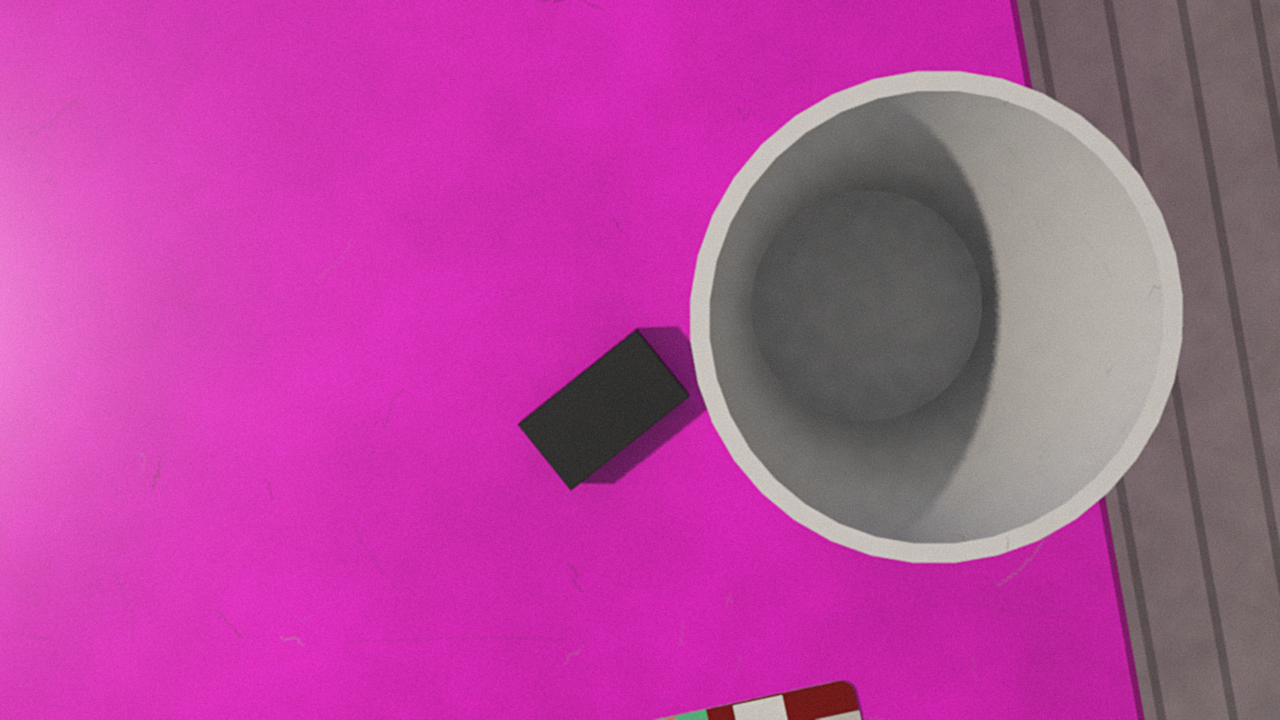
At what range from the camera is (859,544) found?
0.859ft

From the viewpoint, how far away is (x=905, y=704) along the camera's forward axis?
1.160ft

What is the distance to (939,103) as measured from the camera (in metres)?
0.27

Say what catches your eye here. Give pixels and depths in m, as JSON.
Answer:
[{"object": "block", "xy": [603, 409], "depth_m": 0.338}]

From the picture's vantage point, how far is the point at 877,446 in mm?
324

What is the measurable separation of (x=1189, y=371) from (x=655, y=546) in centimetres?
72.2

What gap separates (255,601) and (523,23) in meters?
0.14

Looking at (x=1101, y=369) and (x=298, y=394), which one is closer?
(x=1101, y=369)

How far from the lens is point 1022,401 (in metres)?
0.31

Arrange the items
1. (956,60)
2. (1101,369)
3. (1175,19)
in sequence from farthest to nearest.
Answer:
(1175,19) → (956,60) → (1101,369)

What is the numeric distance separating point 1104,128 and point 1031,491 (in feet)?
2.50

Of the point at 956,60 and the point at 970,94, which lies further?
the point at 956,60

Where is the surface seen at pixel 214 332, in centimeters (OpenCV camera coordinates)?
(-9.0, -0.6, 35.0)

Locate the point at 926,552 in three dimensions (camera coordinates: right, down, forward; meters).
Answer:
(0.045, 0.030, 0.262)

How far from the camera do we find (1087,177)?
267 millimetres

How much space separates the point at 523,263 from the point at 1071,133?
13.0cm

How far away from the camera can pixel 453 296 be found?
1.146 feet

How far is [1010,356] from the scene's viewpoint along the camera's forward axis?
32.3 cm
